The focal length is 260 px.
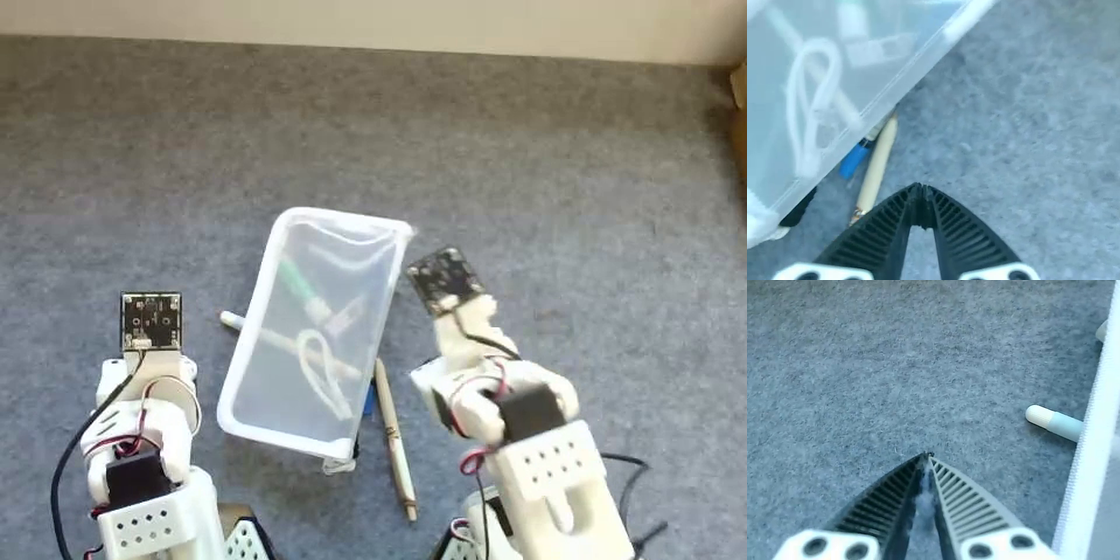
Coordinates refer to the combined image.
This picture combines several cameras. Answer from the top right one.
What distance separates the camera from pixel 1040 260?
0.602 ft

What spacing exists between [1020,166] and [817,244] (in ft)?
0.49

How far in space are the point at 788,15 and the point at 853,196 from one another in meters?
0.13

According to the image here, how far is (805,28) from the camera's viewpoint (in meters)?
0.18

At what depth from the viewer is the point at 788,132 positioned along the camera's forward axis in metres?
0.17

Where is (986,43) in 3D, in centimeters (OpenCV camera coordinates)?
(3.3, -7.0, 19.2)

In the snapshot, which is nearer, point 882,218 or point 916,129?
point 882,218

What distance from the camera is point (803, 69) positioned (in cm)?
18.0

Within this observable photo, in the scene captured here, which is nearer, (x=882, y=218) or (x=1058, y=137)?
(x=882, y=218)

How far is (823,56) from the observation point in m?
0.18

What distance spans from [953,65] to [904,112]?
49 millimetres

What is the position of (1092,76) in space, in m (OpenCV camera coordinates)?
(0.113, -0.047, 0.197)

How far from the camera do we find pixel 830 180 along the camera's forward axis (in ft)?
0.59

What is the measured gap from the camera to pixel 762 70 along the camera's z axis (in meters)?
0.18

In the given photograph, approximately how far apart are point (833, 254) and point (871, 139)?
9.8 cm

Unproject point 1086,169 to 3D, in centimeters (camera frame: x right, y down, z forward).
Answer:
(10.5, 2.1, 19.0)

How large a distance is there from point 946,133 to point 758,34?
0.15m

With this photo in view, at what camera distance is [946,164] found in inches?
7.23

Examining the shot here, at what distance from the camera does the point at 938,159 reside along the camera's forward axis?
7.22 inches
